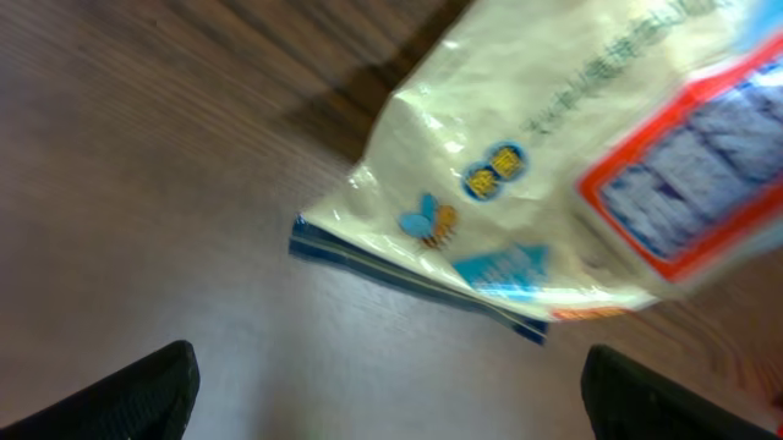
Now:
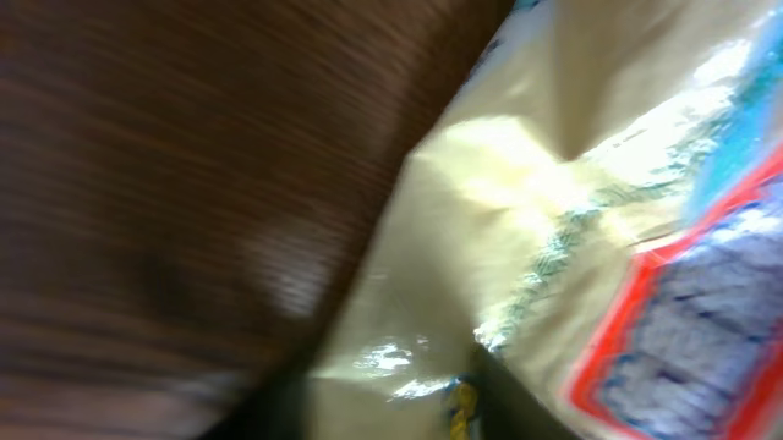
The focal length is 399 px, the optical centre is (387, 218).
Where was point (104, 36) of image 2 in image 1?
out of view
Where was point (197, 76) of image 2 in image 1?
out of view
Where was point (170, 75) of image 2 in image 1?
out of view
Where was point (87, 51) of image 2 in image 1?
out of view
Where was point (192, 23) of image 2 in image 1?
out of view
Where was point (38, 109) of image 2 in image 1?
out of view
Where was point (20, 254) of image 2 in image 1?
out of view
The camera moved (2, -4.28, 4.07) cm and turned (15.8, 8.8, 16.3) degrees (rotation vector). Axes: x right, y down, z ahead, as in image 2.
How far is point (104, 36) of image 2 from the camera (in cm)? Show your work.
Same point in image 1: out of view, so can't triangulate
Estimated depth ≈ 6.5 cm
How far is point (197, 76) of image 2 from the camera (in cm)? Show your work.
Same point in image 1: out of view, so can't triangulate
Estimated depth ≈ 7.2 cm
